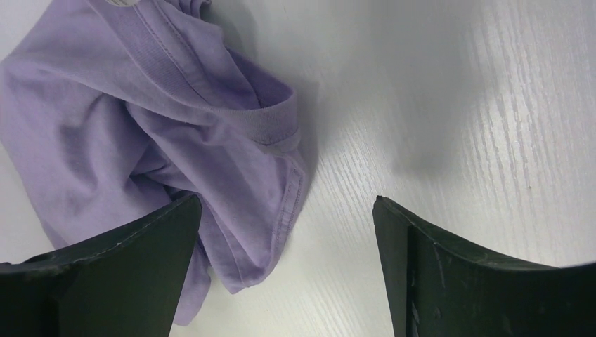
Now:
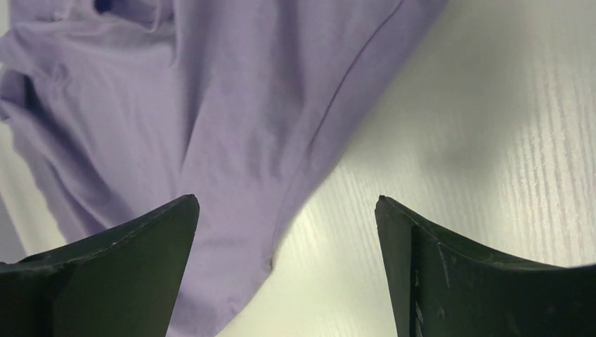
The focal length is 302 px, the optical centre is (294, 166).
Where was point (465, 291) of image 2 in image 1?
on the gripper
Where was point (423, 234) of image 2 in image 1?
on the gripper
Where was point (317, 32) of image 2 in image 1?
out of view
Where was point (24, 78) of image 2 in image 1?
out of view
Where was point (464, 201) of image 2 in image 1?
[396, 84]
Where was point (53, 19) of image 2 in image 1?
out of view
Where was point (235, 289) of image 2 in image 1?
hidden
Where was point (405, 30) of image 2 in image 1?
out of view
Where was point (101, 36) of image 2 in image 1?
out of view
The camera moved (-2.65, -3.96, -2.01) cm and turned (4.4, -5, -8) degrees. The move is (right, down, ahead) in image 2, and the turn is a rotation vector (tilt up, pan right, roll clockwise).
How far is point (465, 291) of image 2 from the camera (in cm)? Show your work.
In image 1: it moves with the camera, so can't triangulate
Depth ≈ 6.7 cm
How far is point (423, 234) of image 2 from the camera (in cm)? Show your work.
In image 1: it moves with the camera, so can't triangulate
Depth ≈ 9.2 cm
